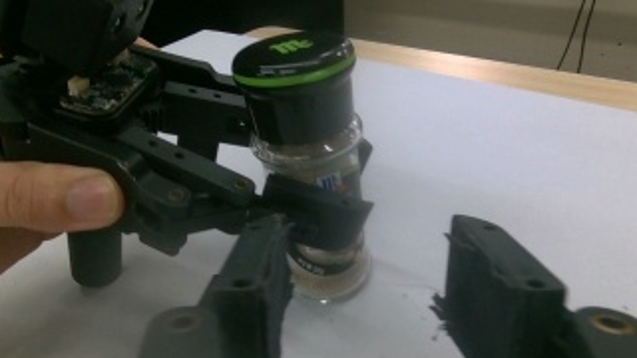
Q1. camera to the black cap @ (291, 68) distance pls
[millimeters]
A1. 129

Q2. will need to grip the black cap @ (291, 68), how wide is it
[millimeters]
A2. 35

